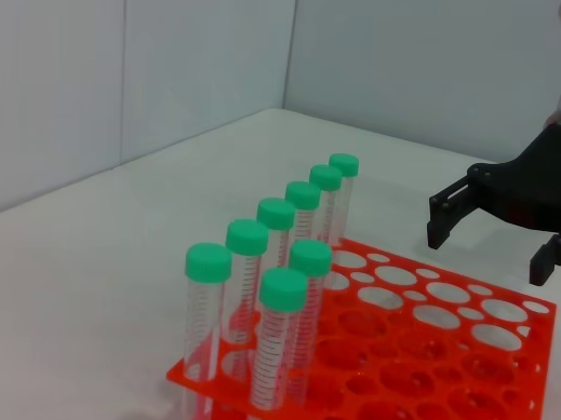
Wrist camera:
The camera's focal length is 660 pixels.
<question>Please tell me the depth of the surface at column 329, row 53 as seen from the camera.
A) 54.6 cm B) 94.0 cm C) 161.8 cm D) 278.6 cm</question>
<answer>B) 94.0 cm</answer>
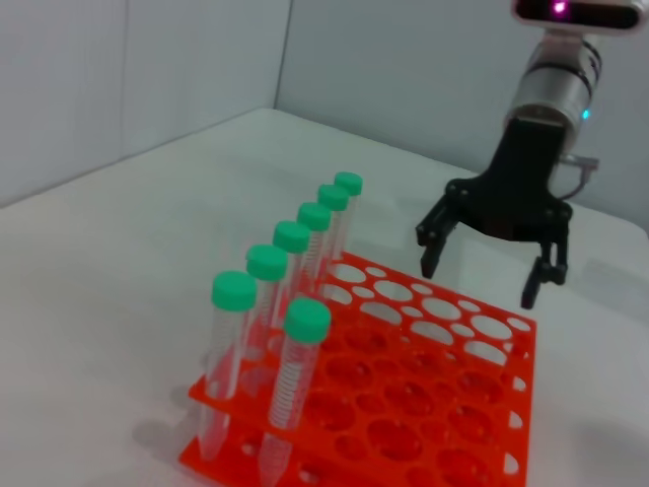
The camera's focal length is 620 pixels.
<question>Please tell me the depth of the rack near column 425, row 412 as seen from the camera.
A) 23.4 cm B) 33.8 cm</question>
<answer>B) 33.8 cm</answer>
